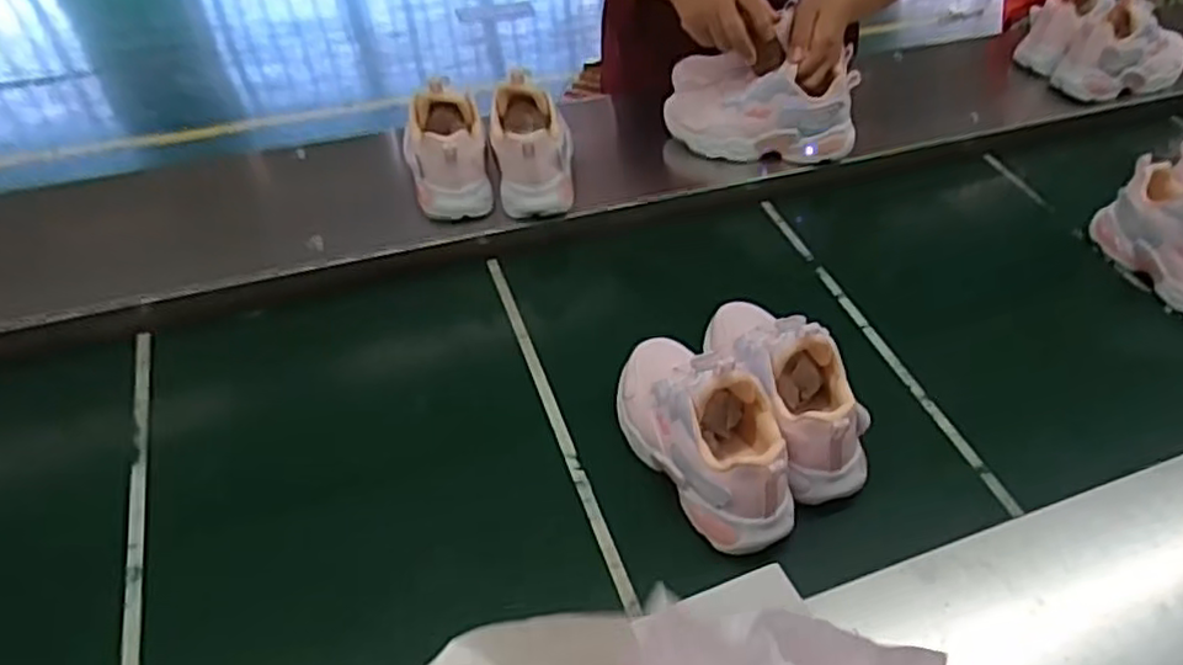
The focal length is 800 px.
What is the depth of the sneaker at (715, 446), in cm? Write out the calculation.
Edge pixels: (638, 344), (788, 535)
Actual size parallel to the image plane ≈ 19.1 cm
Apparent size = √((788 - 638)² + (535 - 344)²) = 243 px
Distance from the camera = focal length × actual size / apparent size = 800 × 19.1 / 243 = 62.9 cm
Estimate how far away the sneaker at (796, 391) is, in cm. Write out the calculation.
Edge pixels: (739, 301), (857, 492)
Actual size parallel to the image plane ≈ 18.6 cm
Apparent size = √((857 - 739)² + (492 - 301)²) = 225 px
Distance from the camera = focal length × actual size / apparent size = 800 × 18.6 / 225 = 66.1 cm
